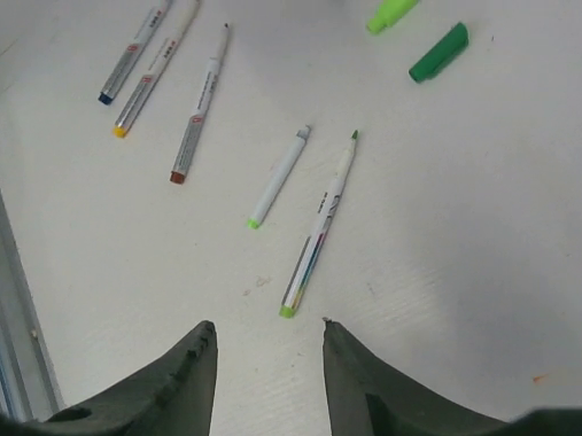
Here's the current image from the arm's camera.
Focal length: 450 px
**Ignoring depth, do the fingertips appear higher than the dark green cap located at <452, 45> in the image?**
No.

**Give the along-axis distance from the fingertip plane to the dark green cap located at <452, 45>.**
About 0.213 metres.

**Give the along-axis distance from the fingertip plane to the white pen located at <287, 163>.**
About 0.183 metres.

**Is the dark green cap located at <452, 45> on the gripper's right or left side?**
That's right.

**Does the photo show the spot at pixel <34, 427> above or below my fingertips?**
The spot at pixel <34, 427> appears below the fingertips in the photo.

